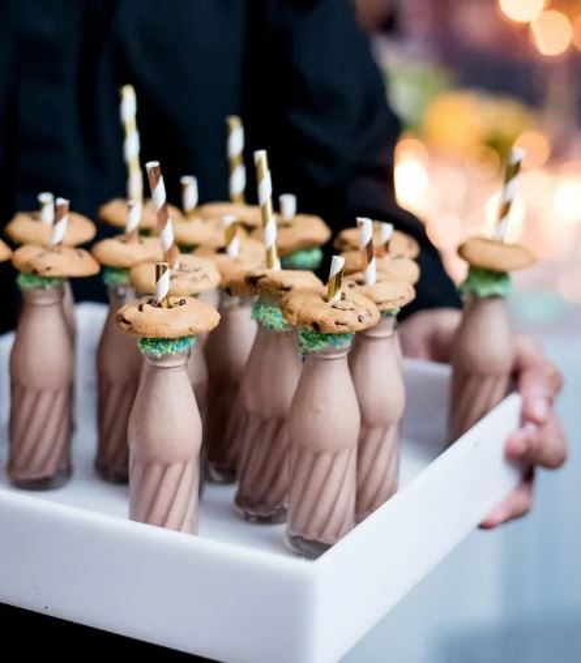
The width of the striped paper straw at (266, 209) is 0.6 cm.
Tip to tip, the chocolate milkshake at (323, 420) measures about 12.2 cm.
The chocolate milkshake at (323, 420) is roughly 3.3 cm across.
